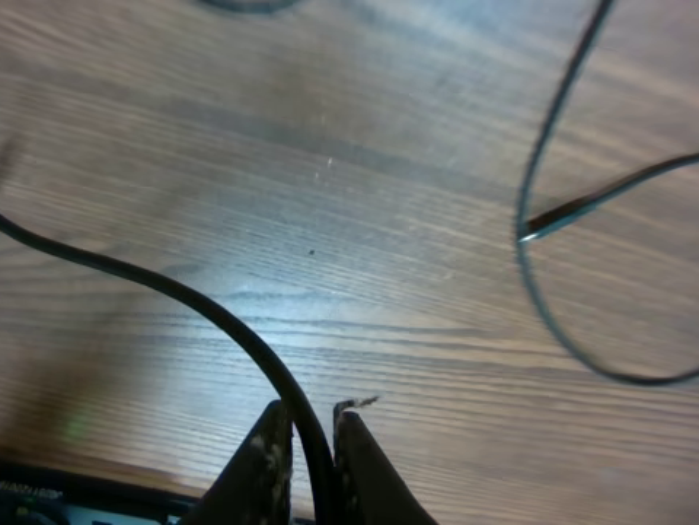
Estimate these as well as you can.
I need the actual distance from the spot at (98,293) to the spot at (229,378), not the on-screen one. 100 mm
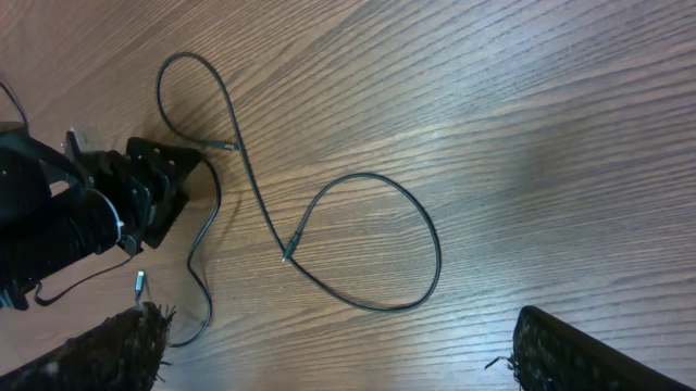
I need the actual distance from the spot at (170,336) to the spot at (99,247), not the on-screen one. 298 mm
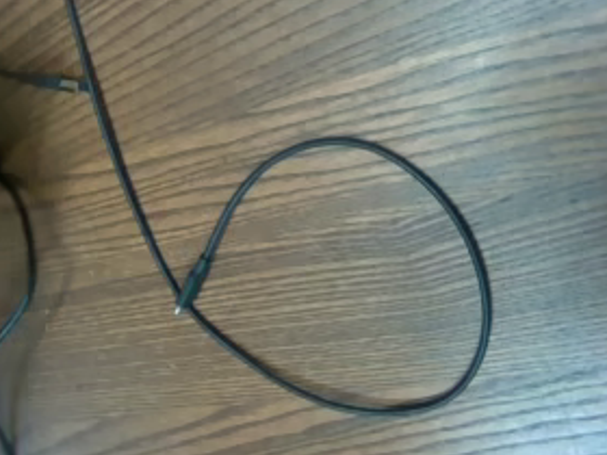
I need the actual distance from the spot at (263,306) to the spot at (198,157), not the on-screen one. 91 mm
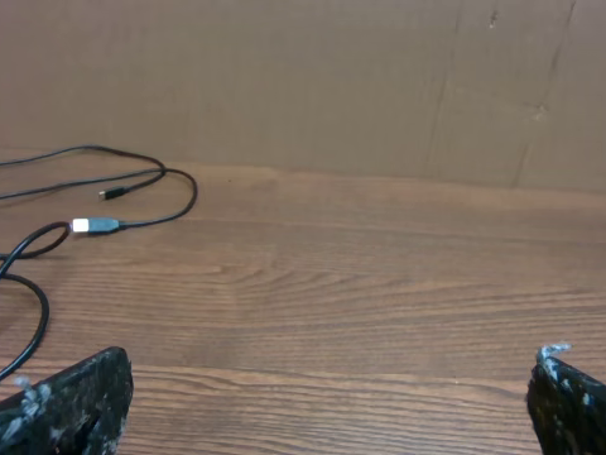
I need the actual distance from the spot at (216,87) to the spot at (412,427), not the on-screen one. 486 mm
